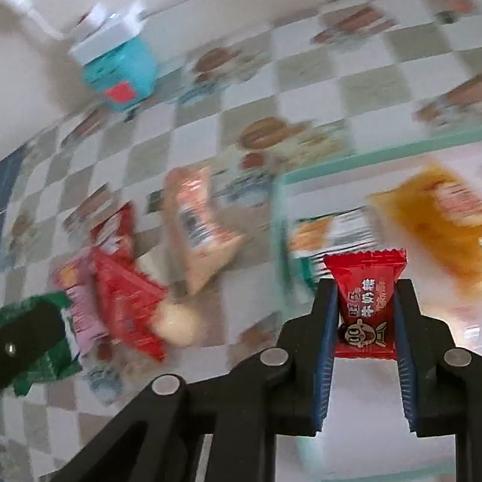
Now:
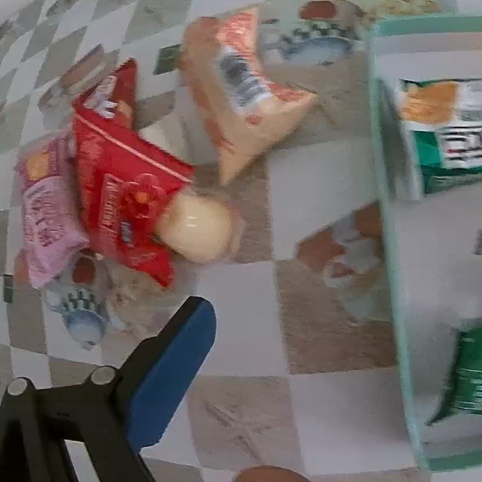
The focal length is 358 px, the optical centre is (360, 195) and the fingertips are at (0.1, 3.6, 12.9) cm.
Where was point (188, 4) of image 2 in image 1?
[166, 154]
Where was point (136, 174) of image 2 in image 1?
[133, 291]
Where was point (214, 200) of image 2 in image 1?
[185, 306]
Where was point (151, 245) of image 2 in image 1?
[147, 336]
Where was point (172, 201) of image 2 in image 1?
[158, 308]
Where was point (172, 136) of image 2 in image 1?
[158, 262]
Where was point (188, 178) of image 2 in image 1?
[166, 294]
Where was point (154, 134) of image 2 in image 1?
[147, 261]
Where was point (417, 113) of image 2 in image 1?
[302, 245]
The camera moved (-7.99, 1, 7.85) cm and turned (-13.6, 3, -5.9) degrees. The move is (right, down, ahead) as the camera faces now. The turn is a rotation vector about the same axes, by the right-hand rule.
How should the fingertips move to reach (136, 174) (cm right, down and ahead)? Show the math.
Match in image 1: (133, 291)
Lens distortion: too large to triangulate
Estimated depth: about 13.0 cm
Right of the camera: about -9.5 cm
Down from the camera: about -0.9 cm
Offset = (right, down, depth) - fingertips = (-9.5, -0.9, 13.0) - (0.1, 3.6, 12.9) = (-9.6, -4.5, 0.1) cm
Between the fingers? no
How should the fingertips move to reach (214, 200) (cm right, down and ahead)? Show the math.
Match in image 1: (185, 306)
Lens distortion: too large to triangulate
Estimated depth: about 17.7 cm
Right of the camera: about -7.7 cm
Down from the camera: about 0.3 cm
Offset = (right, down, depth) - fingertips = (-7.7, 0.3, 17.7) - (0.1, 3.6, 12.9) = (-7.8, -3.3, 4.8) cm
Between the fingers? no
